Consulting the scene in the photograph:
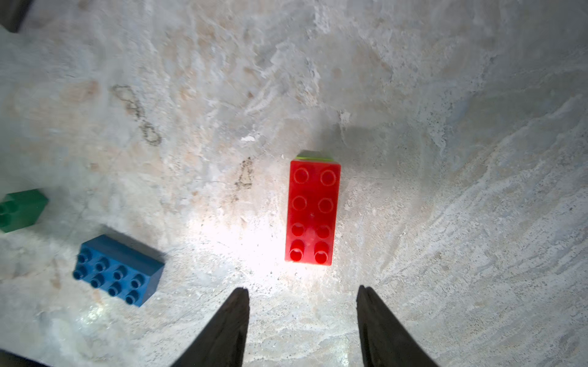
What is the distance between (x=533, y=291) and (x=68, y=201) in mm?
423

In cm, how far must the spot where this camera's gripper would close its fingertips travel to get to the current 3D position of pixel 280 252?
9.7

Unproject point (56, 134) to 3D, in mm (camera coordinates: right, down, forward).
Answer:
(-204, -37, 174)

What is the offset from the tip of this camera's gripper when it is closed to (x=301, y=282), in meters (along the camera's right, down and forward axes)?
(0.003, 0.038, 0.099)

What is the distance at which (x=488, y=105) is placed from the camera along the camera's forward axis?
0.540 feet

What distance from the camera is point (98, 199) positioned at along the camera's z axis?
0.605 feet

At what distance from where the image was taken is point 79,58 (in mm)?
164

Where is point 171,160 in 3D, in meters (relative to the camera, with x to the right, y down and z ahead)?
(-0.108, -0.017, 0.177)

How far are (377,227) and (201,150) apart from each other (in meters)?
0.16

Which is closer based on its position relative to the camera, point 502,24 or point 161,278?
point 502,24

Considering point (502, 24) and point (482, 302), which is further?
point (482, 302)

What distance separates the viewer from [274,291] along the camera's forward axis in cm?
19.8

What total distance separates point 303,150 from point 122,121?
0.15 m

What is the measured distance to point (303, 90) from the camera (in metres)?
0.17

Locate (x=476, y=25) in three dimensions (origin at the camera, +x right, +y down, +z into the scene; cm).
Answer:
(13.4, -11.0, 15.5)

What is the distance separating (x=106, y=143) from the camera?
0.17 metres

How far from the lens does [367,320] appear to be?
3.31 inches

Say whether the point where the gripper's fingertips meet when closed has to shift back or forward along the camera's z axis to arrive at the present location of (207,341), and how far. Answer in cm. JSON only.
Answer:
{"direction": "back", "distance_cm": 3.0}

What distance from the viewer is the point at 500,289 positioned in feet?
0.61

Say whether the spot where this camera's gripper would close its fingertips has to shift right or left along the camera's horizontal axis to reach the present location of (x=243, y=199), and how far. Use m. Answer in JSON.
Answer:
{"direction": "left", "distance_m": 0.047}

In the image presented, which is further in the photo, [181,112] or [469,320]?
[469,320]

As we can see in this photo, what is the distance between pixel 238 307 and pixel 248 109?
0.438 ft

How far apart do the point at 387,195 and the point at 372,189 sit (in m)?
0.01

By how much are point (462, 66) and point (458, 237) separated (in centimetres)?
13.0

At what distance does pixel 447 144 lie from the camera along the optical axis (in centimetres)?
16.8
